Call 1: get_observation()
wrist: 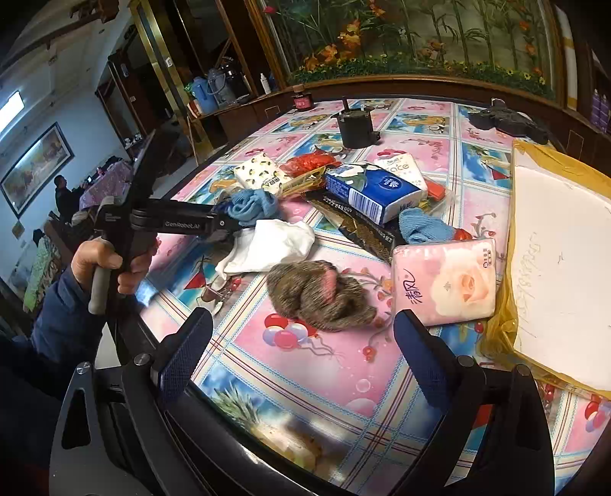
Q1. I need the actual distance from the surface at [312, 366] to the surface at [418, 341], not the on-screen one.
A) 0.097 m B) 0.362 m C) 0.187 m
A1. A) 0.097 m

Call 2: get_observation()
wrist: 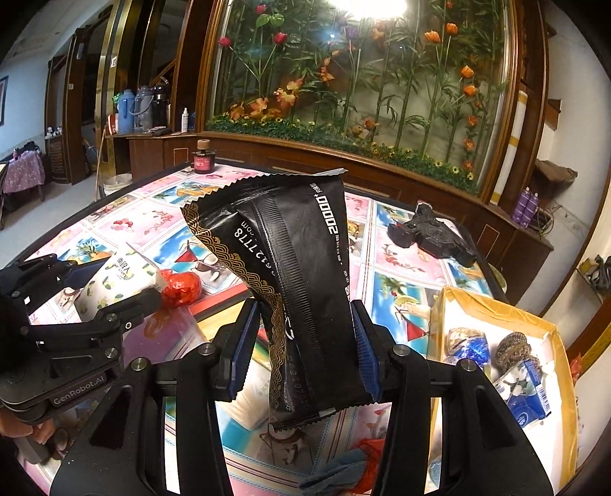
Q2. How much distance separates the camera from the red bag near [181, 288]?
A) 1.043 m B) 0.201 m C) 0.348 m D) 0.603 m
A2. B) 0.201 m

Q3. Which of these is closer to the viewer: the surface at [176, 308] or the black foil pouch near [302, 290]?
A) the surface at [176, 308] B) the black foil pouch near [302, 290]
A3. B) the black foil pouch near [302, 290]

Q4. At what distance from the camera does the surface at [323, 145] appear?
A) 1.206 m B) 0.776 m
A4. A) 1.206 m

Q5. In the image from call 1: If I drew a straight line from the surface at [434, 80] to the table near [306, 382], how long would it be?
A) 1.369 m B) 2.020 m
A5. A) 1.369 m

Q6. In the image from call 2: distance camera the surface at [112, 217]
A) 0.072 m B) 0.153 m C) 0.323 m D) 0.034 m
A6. C) 0.323 m

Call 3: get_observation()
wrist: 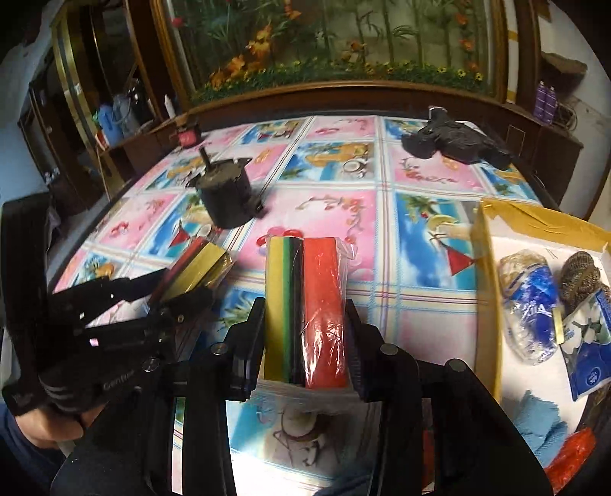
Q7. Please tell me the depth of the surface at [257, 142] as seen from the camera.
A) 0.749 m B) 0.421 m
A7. B) 0.421 m

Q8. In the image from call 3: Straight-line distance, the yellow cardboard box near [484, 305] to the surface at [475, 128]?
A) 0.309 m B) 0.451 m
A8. B) 0.451 m

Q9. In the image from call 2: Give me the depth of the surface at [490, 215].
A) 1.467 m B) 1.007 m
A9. B) 1.007 m

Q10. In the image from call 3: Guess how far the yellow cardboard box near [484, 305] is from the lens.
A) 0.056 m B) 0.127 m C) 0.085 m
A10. B) 0.127 m

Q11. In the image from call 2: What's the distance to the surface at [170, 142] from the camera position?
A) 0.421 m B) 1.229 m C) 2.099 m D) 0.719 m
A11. B) 1.229 m

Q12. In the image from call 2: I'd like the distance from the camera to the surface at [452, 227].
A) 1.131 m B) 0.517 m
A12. B) 0.517 m

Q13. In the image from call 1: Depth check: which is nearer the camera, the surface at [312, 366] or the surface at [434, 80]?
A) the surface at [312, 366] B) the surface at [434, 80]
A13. A) the surface at [312, 366]

